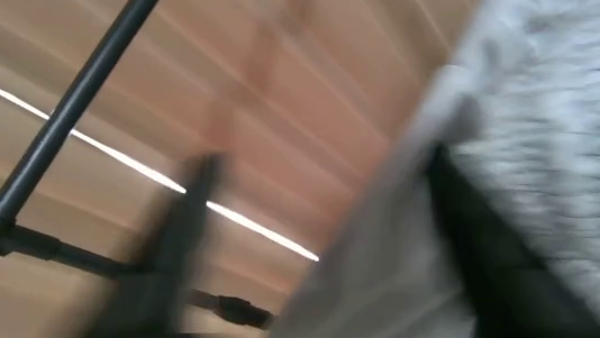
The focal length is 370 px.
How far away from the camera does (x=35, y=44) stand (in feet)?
1.764

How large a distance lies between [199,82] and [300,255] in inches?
19.95

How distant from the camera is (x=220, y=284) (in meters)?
0.852

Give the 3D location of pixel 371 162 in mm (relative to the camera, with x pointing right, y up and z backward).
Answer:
(199, 19, -1043)

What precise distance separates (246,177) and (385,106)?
0.474 metres

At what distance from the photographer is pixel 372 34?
0.956 m

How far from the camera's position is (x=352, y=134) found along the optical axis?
0.976 m

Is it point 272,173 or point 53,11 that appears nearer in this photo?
point 53,11

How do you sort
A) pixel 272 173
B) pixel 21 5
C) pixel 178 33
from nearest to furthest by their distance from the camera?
1. pixel 21 5
2. pixel 178 33
3. pixel 272 173

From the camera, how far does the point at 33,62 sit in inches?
20.99

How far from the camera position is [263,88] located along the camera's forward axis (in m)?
0.784

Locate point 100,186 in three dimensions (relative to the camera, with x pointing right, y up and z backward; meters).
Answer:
(-0.351, -0.031, -0.635)

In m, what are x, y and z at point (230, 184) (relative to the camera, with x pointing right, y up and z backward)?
(-0.150, -0.033, -0.788)

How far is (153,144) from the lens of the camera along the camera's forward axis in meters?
0.663

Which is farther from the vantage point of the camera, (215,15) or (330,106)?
(330,106)

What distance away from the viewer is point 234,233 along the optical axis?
0.820 metres

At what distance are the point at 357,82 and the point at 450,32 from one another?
438 mm

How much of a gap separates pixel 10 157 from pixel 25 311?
0.270m

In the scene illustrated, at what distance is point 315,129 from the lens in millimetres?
894

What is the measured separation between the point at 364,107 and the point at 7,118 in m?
0.760

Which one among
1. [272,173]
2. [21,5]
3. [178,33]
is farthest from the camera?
[272,173]

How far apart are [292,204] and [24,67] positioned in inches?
23.01

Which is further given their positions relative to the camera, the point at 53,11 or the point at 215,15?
the point at 215,15
